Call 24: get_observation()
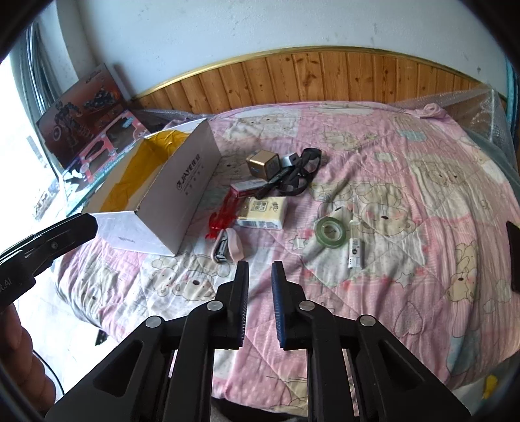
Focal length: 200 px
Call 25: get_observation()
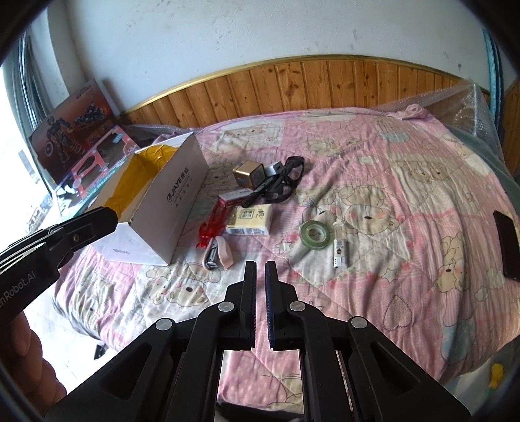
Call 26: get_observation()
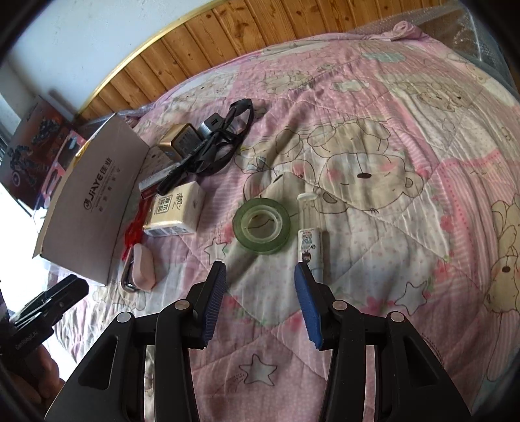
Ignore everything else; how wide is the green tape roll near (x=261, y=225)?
Best guess: 5.1 cm.
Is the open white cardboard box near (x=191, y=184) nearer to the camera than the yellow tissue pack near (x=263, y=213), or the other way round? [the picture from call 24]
The yellow tissue pack is closer to the camera.
